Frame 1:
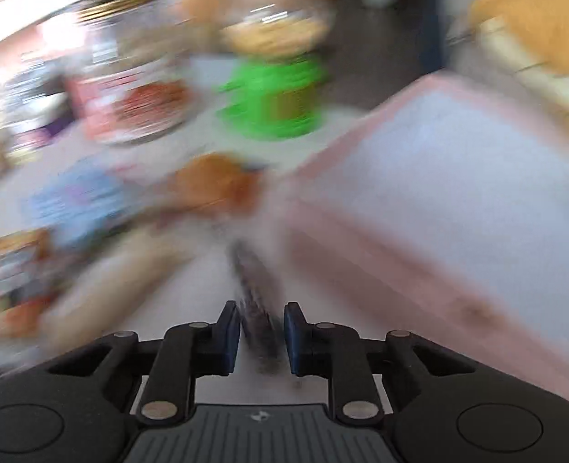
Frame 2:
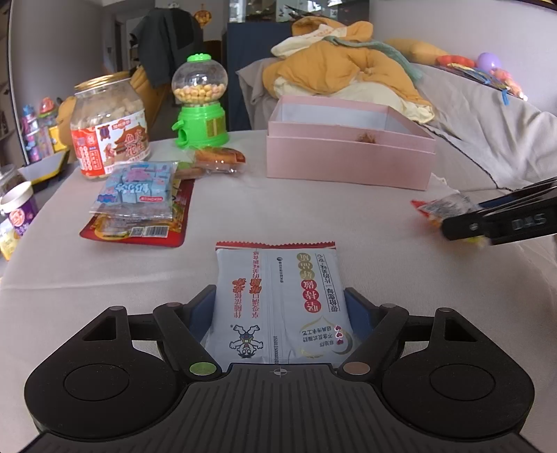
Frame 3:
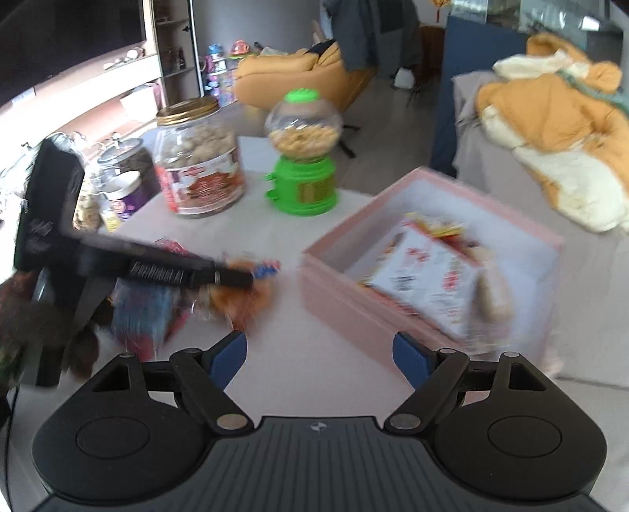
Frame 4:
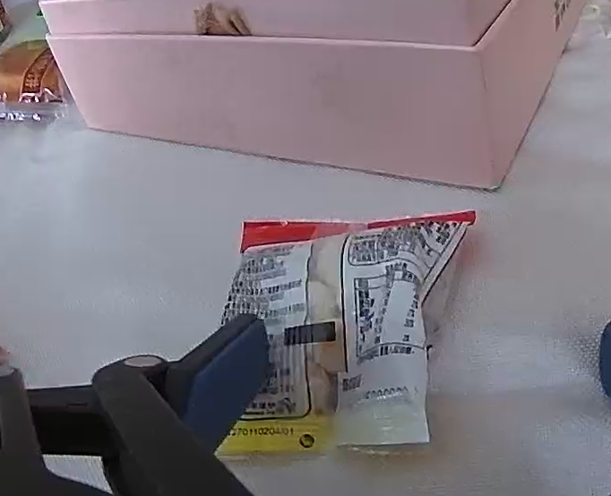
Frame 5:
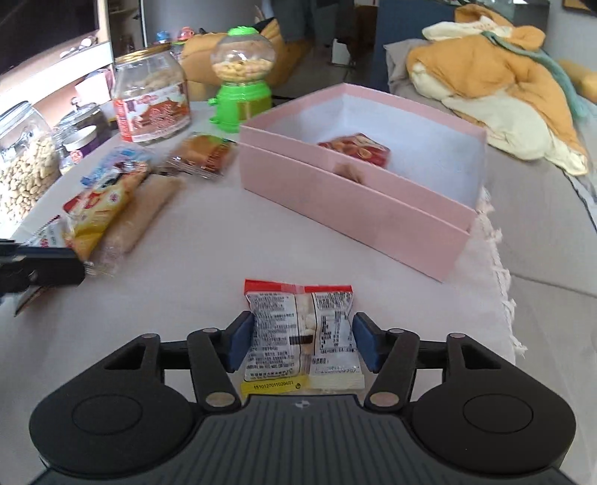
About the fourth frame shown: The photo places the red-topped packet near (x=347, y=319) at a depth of 13.7 centimetres.
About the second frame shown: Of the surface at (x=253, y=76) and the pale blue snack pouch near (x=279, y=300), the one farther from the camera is the surface at (x=253, y=76).
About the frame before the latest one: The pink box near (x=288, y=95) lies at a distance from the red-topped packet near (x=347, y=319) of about 10.3 centimetres.
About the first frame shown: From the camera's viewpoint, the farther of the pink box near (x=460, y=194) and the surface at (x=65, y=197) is the pink box near (x=460, y=194).
